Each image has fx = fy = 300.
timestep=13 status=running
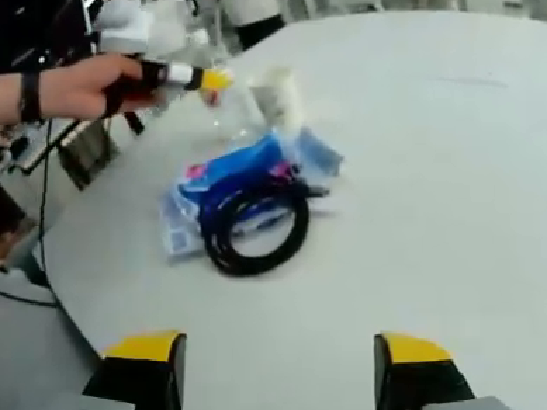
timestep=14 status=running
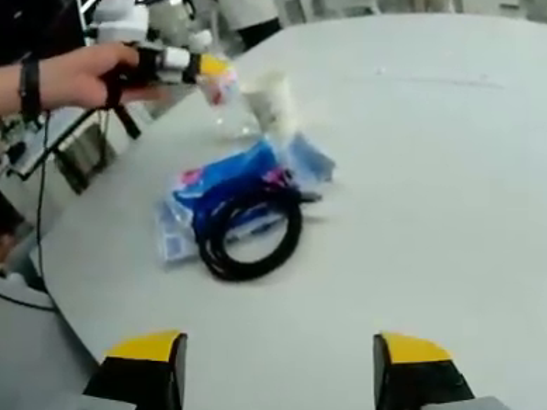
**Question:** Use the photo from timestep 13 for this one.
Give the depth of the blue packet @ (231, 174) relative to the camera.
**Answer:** 318 millimeters

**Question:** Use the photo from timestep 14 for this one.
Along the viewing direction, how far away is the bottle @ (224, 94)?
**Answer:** 409 millimeters

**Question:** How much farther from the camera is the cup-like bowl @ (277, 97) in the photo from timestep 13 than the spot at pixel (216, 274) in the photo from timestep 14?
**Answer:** 93 millimeters

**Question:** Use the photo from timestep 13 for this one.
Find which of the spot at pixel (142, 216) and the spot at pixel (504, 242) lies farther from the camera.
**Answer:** The spot at pixel (142, 216)

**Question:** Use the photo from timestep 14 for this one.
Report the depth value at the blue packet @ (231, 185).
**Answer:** 318 millimeters

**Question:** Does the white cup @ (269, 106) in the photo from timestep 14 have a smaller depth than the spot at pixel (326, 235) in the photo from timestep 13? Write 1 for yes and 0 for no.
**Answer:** 0

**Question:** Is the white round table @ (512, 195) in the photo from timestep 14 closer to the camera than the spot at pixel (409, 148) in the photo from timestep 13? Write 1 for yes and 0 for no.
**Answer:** 1

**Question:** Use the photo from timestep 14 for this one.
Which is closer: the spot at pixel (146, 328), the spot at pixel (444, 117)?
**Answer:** The spot at pixel (146, 328)

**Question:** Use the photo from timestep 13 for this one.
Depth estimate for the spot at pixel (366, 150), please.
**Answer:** 333 millimeters

